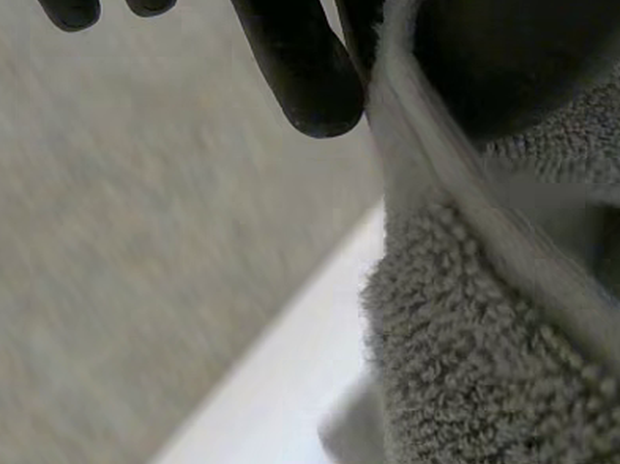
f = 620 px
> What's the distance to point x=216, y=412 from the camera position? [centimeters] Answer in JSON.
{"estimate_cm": 63.6}
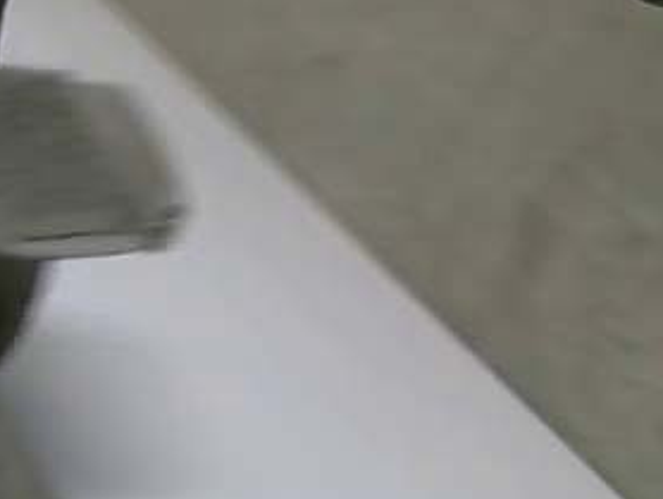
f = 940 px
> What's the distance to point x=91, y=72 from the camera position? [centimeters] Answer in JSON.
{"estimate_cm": 75.2}
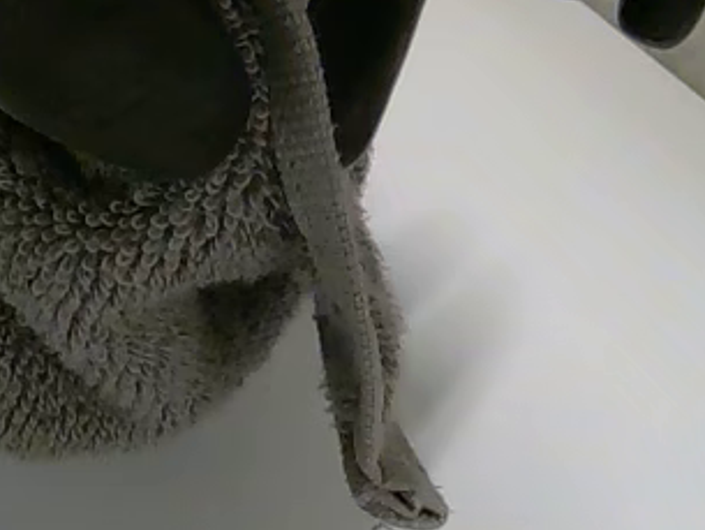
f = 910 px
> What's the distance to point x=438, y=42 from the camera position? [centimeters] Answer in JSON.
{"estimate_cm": 48.3}
